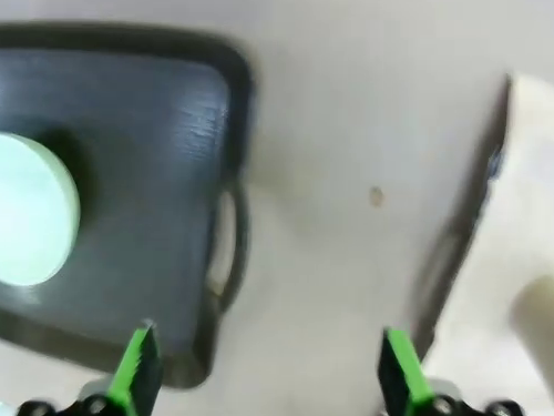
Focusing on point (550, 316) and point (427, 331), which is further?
point (427, 331)

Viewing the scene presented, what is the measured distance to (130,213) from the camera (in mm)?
295

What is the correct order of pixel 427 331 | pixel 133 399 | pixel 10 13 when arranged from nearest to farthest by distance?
1. pixel 133 399
2. pixel 10 13
3. pixel 427 331

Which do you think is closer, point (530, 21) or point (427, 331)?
point (530, 21)

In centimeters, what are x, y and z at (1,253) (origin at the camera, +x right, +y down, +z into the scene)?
(-20.4, 3.2, 24.9)

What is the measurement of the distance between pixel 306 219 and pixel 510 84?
0.193 meters

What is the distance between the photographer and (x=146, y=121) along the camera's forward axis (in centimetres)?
27.3

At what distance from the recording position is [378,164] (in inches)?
11.36

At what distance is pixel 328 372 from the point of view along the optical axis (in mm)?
354

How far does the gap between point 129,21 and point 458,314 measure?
0.350 metres

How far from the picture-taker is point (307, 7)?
0.823 feet

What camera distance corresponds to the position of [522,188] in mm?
280

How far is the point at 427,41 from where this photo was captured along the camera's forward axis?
0.843 feet

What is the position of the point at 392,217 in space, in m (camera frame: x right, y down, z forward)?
(0.089, 0.007, 0.302)

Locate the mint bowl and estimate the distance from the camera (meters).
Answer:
(10,210), 0.240 meters

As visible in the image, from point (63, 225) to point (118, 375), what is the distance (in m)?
0.169

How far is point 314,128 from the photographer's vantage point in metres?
0.279

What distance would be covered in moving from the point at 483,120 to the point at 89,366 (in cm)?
39.3
